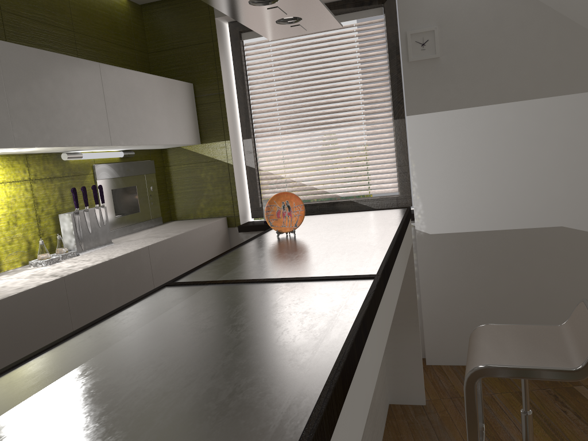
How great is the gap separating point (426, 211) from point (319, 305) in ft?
7.33

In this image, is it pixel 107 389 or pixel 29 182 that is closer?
pixel 107 389

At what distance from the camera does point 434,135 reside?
316 centimetres

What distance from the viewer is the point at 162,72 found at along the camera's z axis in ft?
12.2

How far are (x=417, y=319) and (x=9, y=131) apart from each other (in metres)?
2.18

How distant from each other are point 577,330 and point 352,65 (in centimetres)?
1415

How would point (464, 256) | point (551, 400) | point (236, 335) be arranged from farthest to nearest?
point (464, 256)
point (551, 400)
point (236, 335)

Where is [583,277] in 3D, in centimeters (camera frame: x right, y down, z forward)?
(174, 34, 306)

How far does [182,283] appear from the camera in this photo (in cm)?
152

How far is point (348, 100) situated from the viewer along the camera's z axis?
3.57m

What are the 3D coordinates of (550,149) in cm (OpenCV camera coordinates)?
(151, -42, 300)

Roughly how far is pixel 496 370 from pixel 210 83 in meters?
2.77

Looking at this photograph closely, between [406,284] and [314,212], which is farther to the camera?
[314,212]

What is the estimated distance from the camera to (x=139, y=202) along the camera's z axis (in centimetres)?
347

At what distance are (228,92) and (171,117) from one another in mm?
553

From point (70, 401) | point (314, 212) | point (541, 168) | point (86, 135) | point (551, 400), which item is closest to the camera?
point (70, 401)

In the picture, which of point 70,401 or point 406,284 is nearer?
point 70,401

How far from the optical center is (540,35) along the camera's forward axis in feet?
9.60

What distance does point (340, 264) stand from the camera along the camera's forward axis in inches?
61.9

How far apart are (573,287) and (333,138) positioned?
1.81m

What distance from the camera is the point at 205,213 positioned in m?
3.79

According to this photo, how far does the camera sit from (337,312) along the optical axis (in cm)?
111

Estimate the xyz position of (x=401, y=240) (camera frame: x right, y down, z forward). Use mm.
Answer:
(434, 80, 2051)
